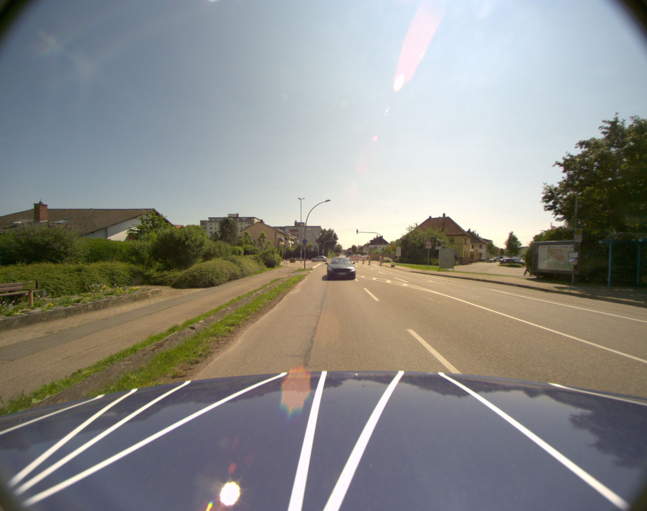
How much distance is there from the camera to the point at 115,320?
270 inches

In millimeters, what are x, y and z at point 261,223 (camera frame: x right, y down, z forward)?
(-20426, -11312, 73808)

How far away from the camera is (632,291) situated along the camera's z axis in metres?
11.0

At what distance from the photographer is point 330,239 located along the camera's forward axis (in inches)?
2848

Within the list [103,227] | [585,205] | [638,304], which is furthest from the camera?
[103,227]

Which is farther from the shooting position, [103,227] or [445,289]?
[103,227]

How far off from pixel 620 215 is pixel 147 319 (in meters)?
23.0

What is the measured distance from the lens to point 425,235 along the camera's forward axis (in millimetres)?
47306

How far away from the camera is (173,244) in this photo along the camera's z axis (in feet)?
48.2

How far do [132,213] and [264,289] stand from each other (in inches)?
987

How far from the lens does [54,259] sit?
12.6 metres

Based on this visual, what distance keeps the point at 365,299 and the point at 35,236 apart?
54.8 feet

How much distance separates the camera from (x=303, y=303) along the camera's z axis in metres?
8.05

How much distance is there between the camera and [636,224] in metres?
12.8

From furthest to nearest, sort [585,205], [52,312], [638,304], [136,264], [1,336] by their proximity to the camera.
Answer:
[136,264] → [585,205] → [638,304] → [52,312] → [1,336]

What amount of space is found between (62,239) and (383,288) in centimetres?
1703

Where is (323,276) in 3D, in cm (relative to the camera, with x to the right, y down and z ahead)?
(-8, 146, 1758)

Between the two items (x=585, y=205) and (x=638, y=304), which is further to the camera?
(x=585, y=205)

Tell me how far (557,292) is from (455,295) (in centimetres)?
599

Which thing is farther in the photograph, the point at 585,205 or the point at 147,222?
the point at 147,222

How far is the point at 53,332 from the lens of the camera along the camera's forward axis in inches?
227

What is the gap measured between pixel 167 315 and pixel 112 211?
96.4 feet

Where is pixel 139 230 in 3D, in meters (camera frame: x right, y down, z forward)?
(-21.49, -3.20, 26.40)
